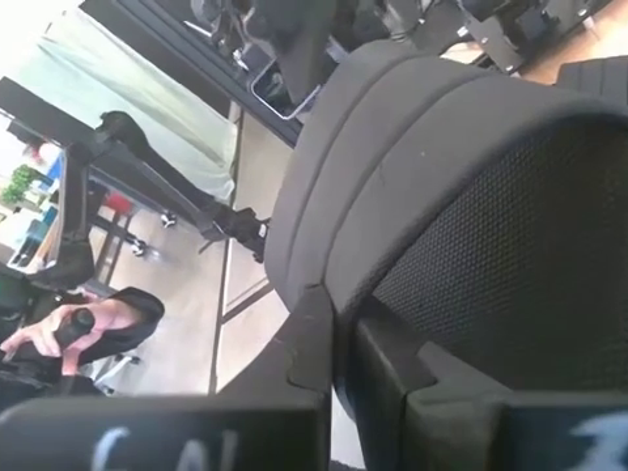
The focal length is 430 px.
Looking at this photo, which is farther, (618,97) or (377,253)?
(618,97)

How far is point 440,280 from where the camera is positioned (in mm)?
143

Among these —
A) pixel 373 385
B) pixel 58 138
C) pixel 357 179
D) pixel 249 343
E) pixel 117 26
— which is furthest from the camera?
pixel 117 26

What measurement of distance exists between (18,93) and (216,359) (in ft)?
6.937

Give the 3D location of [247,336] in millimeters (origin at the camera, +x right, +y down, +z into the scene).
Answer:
(-359, 549, 2312)

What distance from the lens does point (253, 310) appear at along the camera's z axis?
2400 mm

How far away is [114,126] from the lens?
72.7cm

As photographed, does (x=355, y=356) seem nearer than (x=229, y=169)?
Yes

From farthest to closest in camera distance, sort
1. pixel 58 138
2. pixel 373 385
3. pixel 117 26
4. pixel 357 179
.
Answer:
pixel 117 26 > pixel 58 138 > pixel 357 179 > pixel 373 385

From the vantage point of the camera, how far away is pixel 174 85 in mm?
3555

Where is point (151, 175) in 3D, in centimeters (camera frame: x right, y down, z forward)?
(-30.2, -11.0, 78.3)

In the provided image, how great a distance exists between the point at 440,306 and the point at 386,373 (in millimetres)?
80

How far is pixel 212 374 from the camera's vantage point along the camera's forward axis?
2351mm

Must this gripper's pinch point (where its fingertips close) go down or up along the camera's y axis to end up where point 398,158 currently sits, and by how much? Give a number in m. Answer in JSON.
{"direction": "up", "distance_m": 0.035}

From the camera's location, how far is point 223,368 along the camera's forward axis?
2.323m

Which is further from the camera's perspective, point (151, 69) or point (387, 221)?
point (151, 69)

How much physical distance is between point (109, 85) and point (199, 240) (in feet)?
4.417

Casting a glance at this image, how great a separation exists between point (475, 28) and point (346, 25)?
467 millimetres

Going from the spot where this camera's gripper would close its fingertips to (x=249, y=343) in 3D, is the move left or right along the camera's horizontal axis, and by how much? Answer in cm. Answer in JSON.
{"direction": "left", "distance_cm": 35.3}

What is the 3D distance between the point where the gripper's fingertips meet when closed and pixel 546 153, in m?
0.071

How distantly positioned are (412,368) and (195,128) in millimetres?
3738

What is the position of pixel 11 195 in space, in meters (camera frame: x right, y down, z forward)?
(-2.406, -0.317, 3.312)

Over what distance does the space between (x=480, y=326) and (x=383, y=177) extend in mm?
66

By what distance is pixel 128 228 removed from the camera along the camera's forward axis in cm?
393.3

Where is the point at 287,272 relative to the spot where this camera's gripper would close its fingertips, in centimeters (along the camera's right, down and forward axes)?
(-1.6, -0.7, 1.9)

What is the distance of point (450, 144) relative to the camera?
8.7 centimetres

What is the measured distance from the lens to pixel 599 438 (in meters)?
0.037
